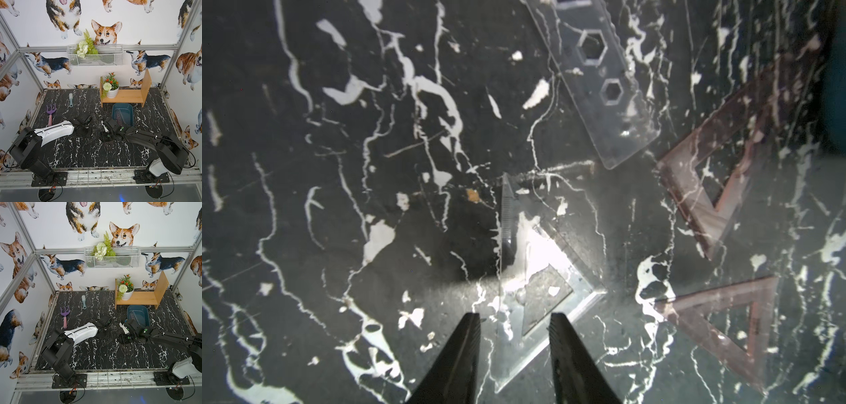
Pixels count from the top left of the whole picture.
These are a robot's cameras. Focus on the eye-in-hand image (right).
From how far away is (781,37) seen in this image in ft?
0.371

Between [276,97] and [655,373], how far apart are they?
0.800 ft

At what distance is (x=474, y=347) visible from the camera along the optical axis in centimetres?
8.7

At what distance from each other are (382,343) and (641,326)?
0.488 ft

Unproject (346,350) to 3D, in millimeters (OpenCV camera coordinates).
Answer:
(-88, 74, 116)

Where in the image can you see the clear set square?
(536, 252)

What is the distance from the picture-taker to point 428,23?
3.62 inches

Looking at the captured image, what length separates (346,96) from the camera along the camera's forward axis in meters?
0.093

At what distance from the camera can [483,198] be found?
0.109 m

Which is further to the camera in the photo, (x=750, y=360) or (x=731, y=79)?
(x=750, y=360)

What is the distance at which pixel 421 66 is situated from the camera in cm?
9.5

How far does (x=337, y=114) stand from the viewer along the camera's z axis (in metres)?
0.094

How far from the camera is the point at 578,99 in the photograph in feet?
0.346

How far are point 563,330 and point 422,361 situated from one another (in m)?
0.091

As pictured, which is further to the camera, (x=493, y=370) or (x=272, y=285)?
(x=493, y=370)

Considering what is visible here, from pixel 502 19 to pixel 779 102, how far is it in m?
0.149

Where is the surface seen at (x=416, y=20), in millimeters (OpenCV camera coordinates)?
(-40, -67, 91)

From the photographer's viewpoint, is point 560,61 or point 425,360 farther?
point 425,360
